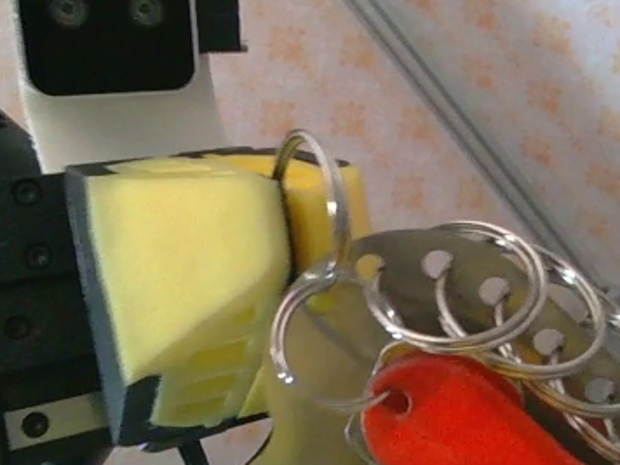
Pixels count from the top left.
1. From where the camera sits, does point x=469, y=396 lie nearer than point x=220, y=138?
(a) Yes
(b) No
a
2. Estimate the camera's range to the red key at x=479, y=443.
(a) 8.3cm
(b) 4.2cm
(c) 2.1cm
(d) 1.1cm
a
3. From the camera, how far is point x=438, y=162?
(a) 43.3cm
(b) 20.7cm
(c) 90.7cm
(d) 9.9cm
c
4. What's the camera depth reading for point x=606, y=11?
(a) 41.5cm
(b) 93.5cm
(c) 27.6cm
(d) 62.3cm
d
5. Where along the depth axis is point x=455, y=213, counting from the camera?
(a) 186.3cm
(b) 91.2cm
b
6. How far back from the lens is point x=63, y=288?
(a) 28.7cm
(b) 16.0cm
b
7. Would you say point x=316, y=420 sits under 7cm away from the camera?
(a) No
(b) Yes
a
